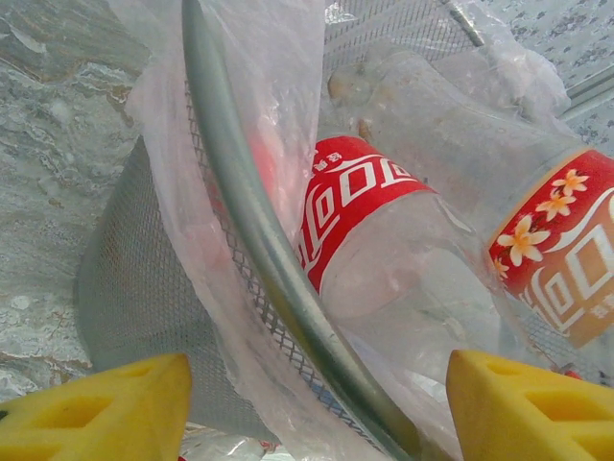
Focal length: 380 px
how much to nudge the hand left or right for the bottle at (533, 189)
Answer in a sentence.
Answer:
The TCP must translate sideways to align with the bottle at (533, 189), by 7.6 cm right.
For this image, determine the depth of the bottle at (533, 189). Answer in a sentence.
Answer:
The distance between the lens and the bottle at (533, 189) is 13.1 cm.
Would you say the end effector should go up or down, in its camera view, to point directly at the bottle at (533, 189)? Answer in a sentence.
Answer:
The gripper, to aim squarely at the bottle at (533, 189), must move in the image up.
